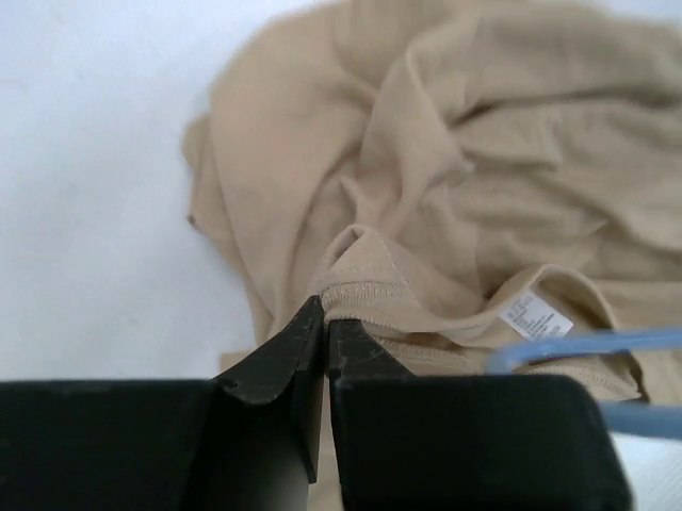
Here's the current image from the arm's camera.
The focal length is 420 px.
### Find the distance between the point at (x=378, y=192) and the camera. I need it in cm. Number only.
18.1

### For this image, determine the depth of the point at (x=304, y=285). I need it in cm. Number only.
19.4

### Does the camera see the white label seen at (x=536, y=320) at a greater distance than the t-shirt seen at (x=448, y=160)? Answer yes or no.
yes

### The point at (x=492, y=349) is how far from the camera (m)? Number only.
0.209

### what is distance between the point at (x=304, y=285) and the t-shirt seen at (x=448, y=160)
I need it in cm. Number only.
8.4

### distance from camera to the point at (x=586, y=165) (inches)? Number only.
8.2

